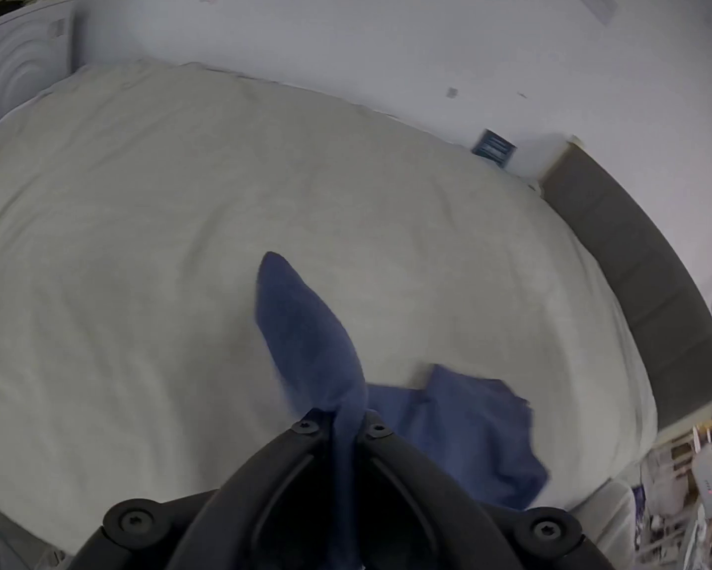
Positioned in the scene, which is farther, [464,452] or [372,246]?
[372,246]

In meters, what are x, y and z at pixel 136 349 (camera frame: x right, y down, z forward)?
(-0.199, 0.059, 0.202)

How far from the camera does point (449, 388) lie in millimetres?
298

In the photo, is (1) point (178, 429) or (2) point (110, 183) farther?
(2) point (110, 183)

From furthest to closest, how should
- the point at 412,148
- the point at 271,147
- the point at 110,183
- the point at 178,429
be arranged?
1. the point at 412,148
2. the point at 271,147
3. the point at 110,183
4. the point at 178,429

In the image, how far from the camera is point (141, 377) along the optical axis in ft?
0.629

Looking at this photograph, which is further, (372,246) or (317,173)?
(317,173)

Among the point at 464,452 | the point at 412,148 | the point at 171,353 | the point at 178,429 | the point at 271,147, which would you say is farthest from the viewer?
the point at 412,148

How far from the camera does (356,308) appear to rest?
328mm

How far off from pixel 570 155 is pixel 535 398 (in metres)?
1.136

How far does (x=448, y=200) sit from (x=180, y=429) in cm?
62.1

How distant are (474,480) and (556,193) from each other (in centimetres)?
118.9

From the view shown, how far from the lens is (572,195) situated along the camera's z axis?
2.913 ft

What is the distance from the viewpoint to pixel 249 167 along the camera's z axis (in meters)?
0.399

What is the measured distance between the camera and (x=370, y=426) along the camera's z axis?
9.0cm

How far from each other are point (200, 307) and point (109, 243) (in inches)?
5.81

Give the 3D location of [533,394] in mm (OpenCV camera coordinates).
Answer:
(277, 170, 364)

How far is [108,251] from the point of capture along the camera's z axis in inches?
9.30

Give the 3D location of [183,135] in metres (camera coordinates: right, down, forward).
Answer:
(-0.305, -0.267, 0.396)

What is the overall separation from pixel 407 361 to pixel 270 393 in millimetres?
158

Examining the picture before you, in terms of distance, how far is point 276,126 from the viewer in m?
0.520

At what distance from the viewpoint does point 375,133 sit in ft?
2.296

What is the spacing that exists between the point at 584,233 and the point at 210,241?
114.2cm
